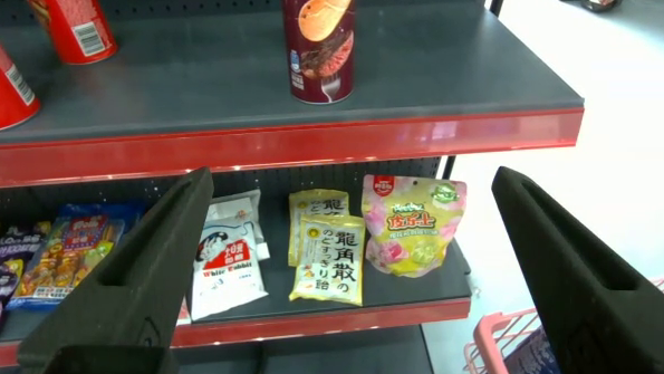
What's the camera depth reading for the maroon cylindrical chip can at pixel <320, 41>?
Answer: 33.1 cm
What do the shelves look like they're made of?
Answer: They appear to be made of painted metal.
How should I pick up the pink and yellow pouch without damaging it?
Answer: Grip it gently, without squeezing hard.
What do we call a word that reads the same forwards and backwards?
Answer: It is called a palindrome.
Estimate the distance between the camera and the spot at pixel <434, 17>.
Answer: 55.5 cm
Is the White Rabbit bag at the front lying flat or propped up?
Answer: It is propped up, leaning back with its front facing out.
